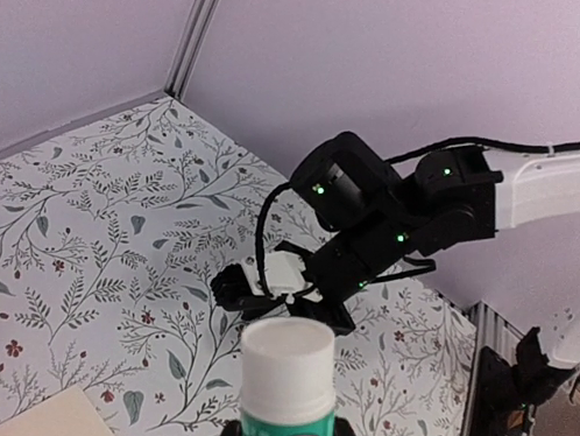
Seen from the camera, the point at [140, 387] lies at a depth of 32.9 centimeters.
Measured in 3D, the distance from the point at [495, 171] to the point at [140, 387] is 36.3 centimeters.
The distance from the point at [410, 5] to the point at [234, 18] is 30.7 centimeters.
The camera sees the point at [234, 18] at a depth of 64.6 centimeters.
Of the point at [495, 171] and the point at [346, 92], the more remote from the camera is the point at [346, 92].
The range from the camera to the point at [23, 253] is 36.1 centimeters.
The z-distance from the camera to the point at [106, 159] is 51.6 centimeters.
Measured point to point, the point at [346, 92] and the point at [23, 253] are 52.4 centimeters apart.
